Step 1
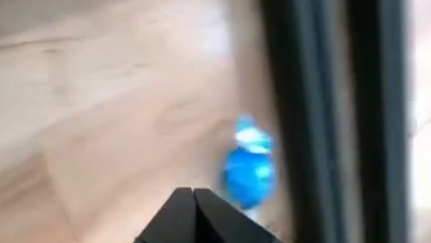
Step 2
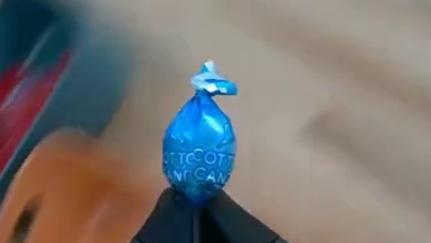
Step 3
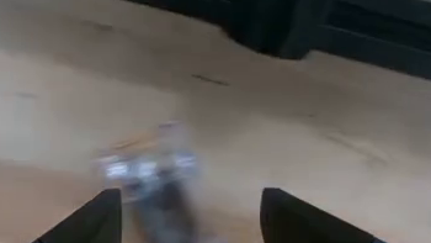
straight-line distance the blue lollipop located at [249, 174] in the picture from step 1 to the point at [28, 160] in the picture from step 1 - 3.4 inches
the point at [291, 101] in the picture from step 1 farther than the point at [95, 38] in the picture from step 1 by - 2.1 inches
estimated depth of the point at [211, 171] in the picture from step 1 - 6.6 inches
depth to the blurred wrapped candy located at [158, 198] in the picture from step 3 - 5.9 inches
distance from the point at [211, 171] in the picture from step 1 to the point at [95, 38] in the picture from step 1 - 2.9 inches
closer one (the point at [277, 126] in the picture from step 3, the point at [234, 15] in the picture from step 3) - The point at [234, 15] in the picture from step 3
